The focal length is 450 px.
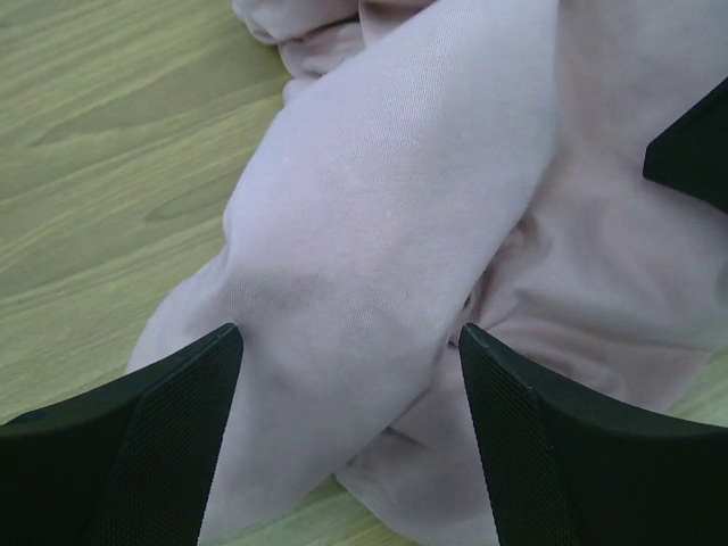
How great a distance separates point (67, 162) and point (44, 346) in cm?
10.1

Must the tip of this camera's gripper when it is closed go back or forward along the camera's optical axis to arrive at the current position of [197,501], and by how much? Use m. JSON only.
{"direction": "back", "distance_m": 0.038}

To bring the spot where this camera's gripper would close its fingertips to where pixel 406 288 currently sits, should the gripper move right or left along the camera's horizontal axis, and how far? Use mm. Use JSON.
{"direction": "right", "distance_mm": 19}

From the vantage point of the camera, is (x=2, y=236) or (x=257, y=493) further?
(x=2, y=236)

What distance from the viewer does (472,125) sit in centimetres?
14.7

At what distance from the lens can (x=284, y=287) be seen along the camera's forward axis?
13.8 centimetres

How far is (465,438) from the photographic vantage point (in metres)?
0.17

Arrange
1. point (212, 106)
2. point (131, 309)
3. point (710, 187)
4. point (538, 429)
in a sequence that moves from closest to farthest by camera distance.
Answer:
point (538, 429), point (710, 187), point (131, 309), point (212, 106)

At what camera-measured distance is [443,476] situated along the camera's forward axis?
0.17 meters

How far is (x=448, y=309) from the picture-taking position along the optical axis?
0.483ft

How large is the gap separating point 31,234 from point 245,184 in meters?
0.16

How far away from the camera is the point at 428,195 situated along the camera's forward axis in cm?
14.3

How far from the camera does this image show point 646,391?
0.558 ft

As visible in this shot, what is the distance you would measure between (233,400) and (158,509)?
5.9cm

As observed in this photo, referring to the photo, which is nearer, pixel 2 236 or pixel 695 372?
pixel 695 372

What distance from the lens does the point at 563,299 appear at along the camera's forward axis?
0.16 metres

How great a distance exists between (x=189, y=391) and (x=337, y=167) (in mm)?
79

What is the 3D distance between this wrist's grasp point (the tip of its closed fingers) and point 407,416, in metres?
0.04

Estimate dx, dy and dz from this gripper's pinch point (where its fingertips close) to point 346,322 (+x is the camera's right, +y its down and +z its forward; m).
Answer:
(0.000, -0.005, -0.008)

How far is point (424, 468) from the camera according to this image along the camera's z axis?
0.17 metres

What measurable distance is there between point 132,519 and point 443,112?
0.14m

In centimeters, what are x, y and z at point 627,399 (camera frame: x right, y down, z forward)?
(10.0, 4.7, 16.9)

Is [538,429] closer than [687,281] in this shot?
Yes

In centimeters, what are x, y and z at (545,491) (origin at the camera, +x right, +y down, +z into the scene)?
(3.2, 3.8, 7.8)

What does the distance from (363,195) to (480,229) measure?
4.2 centimetres

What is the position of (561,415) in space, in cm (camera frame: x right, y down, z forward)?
(3.2, 2.3, 7.4)

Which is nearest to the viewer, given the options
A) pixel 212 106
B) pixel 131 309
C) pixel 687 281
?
pixel 687 281
